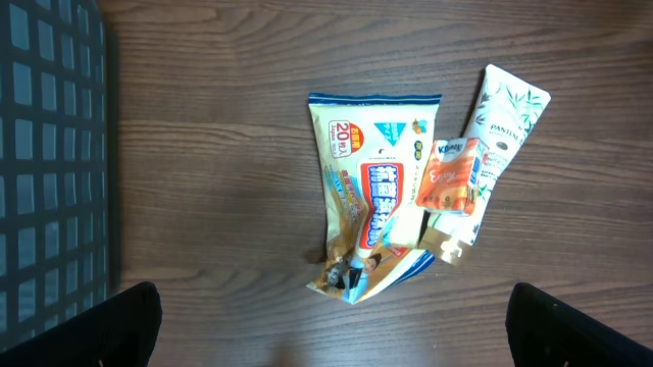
<question>Which vertical edge of the frame is the closest one to the white Pantene tube, left or right?</question>
<answer>right</answer>
<question>Turned upside down, would this picture show the white Pantene tube on the gripper's right?</question>
<answer>no</answer>
<question>In a y-up frame laid over the photo, is the y component of the offset vector from the white Pantene tube toward the orange packet located at (447, 194) negative or positive?</question>
<answer>negative</answer>
